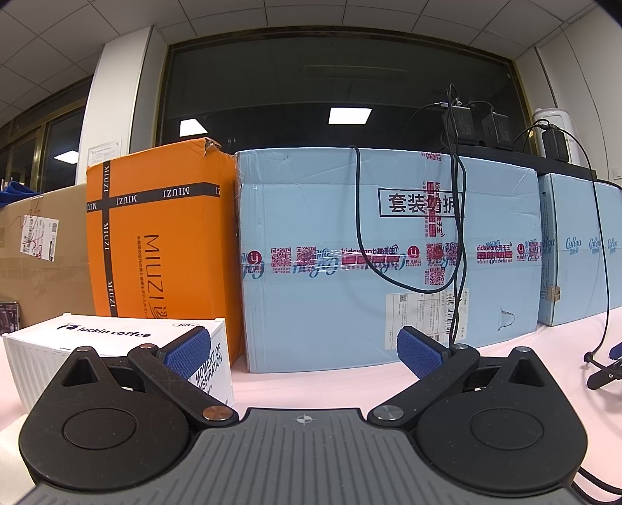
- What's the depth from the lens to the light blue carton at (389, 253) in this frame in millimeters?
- around 350 millimeters
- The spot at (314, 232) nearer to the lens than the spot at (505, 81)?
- yep
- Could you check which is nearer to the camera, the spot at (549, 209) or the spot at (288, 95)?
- the spot at (549, 209)
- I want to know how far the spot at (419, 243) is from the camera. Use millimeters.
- around 352 millimeters
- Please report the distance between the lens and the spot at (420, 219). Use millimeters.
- around 351 millimeters
